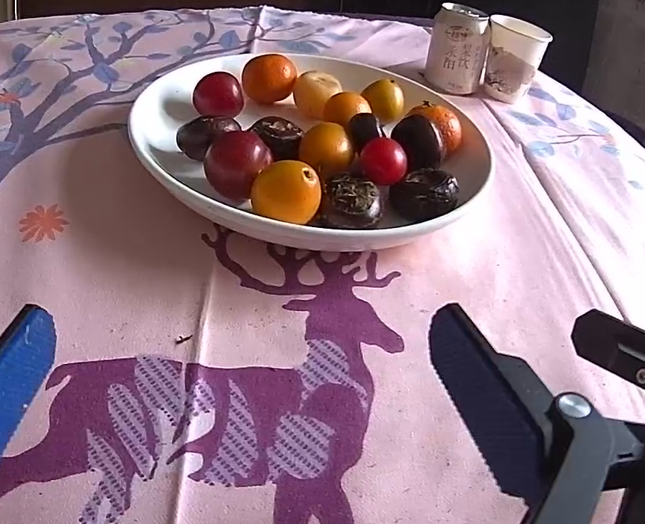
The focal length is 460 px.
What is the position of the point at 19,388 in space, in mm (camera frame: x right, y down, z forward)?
(-65, 31, 84)

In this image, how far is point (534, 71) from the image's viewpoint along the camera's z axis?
442 mm

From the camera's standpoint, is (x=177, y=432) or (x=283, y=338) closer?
(x=177, y=432)

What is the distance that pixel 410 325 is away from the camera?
0.775 ft

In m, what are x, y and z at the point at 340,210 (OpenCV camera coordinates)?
(0.010, -0.028, 0.248)

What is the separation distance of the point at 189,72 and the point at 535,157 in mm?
315

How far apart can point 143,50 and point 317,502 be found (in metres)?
0.475

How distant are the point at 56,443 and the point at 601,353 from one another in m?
0.212

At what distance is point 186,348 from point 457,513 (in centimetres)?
14.1

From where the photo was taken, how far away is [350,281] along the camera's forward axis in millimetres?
251

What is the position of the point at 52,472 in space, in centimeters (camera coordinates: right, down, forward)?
(-10.0, 8.9, 14.7)

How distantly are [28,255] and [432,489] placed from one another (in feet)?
0.773

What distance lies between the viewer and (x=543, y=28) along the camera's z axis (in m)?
1.247

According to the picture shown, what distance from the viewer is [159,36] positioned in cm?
47.0

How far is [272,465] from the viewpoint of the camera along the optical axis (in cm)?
17.2

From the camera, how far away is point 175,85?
33.0 cm

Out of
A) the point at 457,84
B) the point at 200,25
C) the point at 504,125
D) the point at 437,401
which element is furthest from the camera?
the point at 200,25

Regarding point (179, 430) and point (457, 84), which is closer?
point (179, 430)

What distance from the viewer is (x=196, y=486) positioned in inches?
6.24

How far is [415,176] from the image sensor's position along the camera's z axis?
27.9 cm

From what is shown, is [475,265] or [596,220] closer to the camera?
[475,265]

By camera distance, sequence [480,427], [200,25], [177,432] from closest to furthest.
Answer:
[480,427], [177,432], [200,25]

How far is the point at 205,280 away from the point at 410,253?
12.1 centimetres
